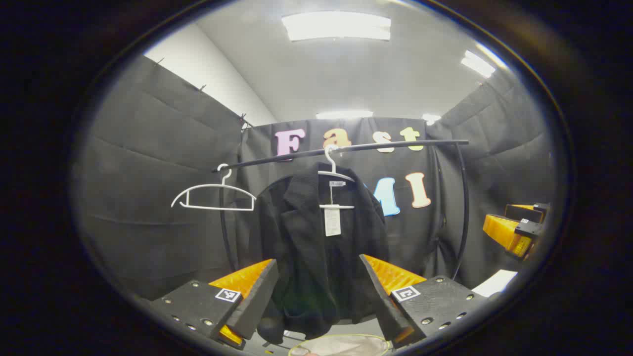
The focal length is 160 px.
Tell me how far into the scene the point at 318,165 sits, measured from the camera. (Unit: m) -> Approx. 0.417 m.
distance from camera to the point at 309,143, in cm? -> Approx. 142.3 cm.
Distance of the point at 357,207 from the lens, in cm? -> Approx. 47.8 cm.
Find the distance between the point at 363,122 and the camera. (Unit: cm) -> Approx. 138.4 cm.
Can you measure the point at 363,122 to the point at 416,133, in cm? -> Approx. 51.5 cm.
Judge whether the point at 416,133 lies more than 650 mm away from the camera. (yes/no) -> Yes.
